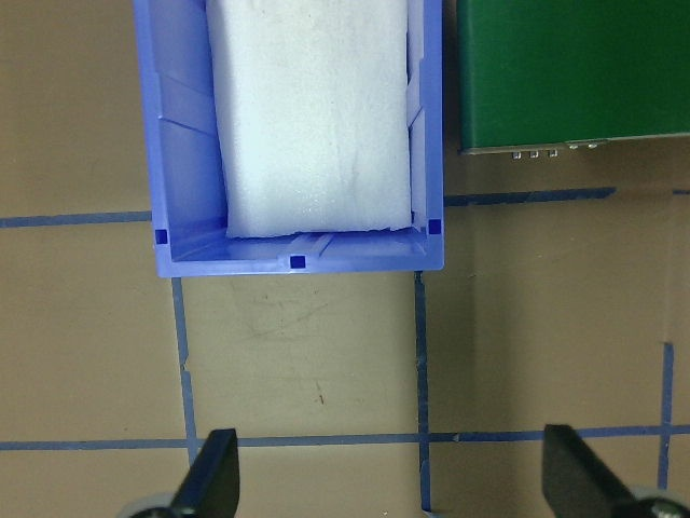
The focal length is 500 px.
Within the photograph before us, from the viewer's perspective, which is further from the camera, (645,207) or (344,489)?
(344,489)

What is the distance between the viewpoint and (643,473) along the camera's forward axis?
1.650 feet

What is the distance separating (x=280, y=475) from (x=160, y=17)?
0.43 meters

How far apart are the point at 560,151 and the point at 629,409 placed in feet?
0.86

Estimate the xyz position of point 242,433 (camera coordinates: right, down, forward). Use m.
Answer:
(-0.109, 0.178, 0.516)

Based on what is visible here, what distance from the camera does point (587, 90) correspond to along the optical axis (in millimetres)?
383

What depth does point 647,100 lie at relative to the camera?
1.253 feet

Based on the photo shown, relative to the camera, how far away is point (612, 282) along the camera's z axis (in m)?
0.48

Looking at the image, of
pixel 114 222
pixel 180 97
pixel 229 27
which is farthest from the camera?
pixel 114 222

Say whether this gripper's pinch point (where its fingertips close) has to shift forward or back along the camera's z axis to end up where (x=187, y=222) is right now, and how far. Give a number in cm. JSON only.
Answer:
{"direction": "forward", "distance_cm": 21.7}

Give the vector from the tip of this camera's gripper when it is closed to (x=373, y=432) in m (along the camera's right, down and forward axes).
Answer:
(0.014, 0.117, 0.349)

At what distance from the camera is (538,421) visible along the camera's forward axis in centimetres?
50.0

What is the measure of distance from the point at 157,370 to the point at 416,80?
37.4 centimetres

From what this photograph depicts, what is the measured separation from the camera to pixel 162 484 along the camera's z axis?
0.53 meters

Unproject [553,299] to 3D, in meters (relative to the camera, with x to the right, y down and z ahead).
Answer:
(0.198, 0.037, 0.481)

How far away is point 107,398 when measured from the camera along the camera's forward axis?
0.52 m

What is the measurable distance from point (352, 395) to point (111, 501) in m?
0.29

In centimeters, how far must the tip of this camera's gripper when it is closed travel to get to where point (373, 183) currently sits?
30.6

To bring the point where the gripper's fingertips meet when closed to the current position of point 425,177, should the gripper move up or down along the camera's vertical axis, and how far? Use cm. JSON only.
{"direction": "up", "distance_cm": 11.3}

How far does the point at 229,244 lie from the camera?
0.44 metres

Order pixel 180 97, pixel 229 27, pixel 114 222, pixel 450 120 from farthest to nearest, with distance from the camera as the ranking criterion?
pixel 114 222, pixel 450 120, pixel 229 27, pixel 180 97

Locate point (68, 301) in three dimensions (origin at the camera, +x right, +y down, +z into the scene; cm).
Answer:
(-28.2, 4.1, 50.3)

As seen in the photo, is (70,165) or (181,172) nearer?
(181,172)

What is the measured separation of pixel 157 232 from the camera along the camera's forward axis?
347 mm

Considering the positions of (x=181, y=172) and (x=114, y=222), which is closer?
(x=181, y=172)

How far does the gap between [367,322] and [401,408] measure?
0.10 metres

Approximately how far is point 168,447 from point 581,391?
42.4 centimetres
